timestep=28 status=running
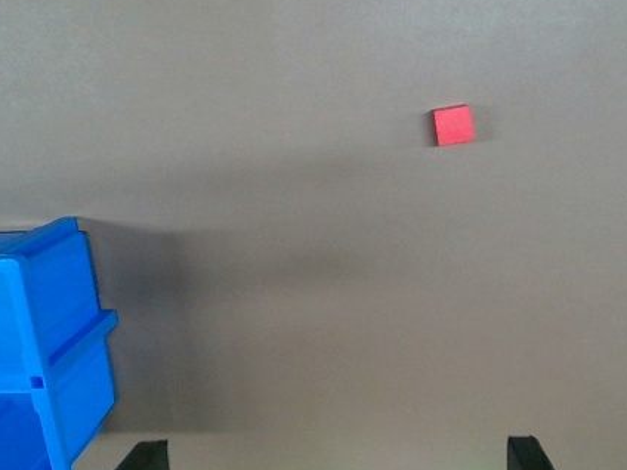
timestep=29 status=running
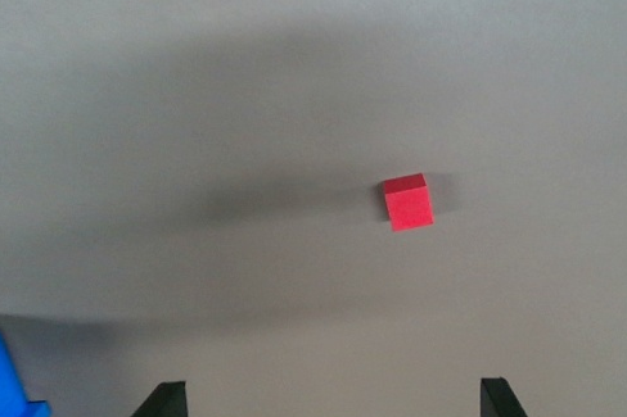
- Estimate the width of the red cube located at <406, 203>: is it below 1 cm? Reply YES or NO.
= NO
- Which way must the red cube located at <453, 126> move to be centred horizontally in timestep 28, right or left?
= left
